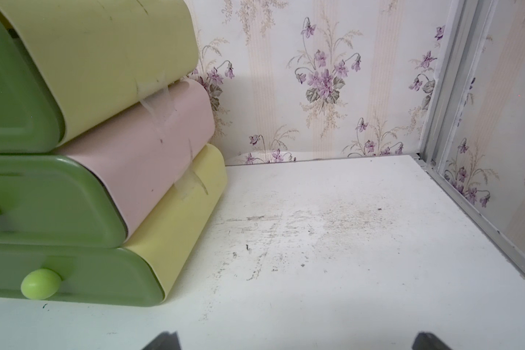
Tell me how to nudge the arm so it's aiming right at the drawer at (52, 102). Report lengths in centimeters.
Left by 13.1 cm; up by 7.5 cm.
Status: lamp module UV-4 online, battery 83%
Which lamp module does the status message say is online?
UV-4
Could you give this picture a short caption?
Stacked pastel drawers beside floral wallpaper
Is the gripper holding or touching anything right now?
No, the gripper doesn't appear to be holding or touching anything.
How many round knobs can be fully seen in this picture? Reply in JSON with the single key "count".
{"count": 1}
